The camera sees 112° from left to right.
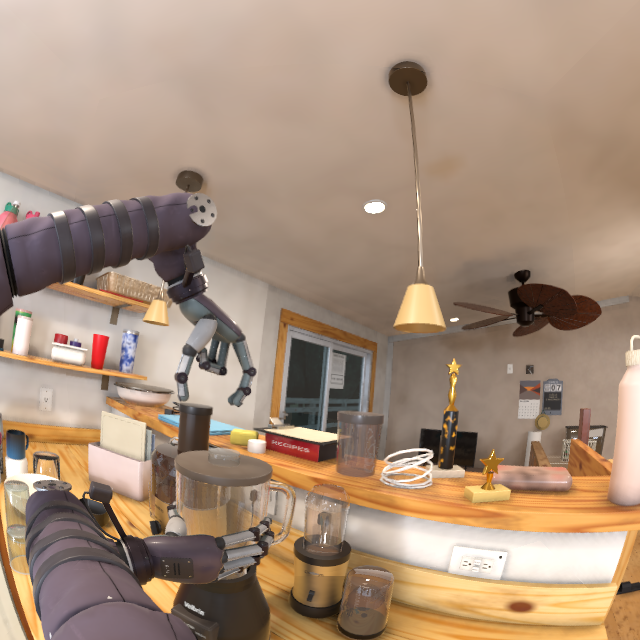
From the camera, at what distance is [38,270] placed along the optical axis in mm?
221

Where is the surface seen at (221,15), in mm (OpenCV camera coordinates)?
(-270, -834, 586)

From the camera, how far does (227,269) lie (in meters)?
2.225

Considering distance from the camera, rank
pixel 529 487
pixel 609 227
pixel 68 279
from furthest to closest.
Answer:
pixel 609 227
pixel 529 487
pixel 68 279

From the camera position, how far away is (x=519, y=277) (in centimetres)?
229.7

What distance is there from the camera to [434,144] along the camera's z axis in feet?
3.665

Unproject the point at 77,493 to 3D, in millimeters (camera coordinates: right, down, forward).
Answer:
(-809, 579, 766)

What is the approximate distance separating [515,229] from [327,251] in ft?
3.965

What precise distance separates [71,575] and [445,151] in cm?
148.8

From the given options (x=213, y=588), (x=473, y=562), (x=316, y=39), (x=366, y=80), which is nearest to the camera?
(x=213, y=588)

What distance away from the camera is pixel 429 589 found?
1.594ft

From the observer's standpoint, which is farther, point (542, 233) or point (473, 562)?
point (542, 233)

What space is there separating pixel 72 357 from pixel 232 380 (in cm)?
120.0

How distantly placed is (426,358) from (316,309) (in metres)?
1.923

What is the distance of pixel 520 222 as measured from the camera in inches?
63.58

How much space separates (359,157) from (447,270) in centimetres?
140.5

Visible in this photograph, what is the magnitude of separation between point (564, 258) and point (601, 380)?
2.049m

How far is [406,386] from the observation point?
4275mm

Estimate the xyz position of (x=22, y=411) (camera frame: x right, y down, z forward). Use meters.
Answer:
(-1.417, 0.436, 1.050)

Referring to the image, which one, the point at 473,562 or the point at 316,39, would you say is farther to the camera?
the point at 316,39

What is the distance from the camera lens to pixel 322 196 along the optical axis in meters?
1.489

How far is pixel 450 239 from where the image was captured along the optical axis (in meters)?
1.872
